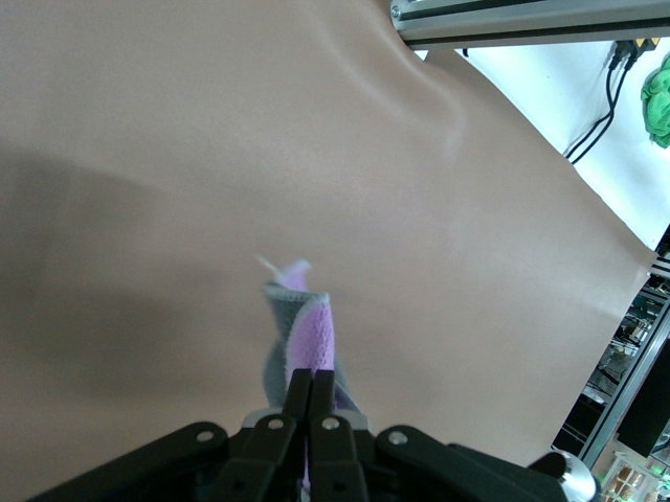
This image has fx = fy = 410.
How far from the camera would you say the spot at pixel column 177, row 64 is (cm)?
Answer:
I'd say 37.2 centimetres.
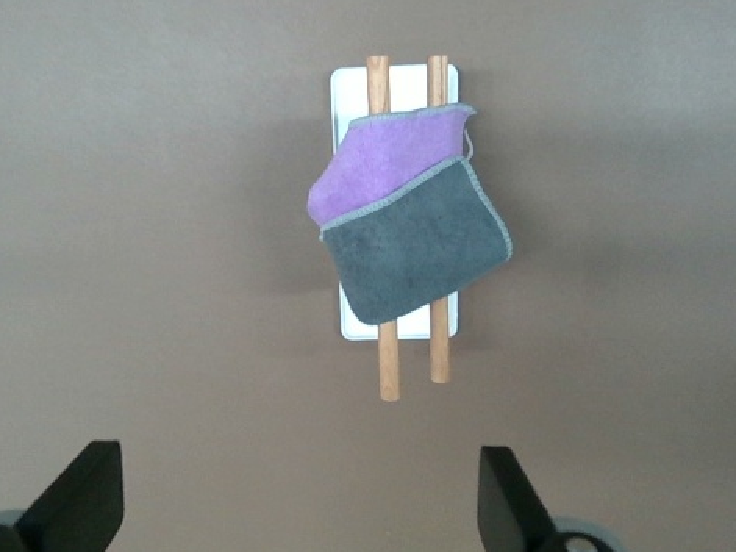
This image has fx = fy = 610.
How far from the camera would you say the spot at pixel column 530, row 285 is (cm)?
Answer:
I'd say 55.8 centimetres.
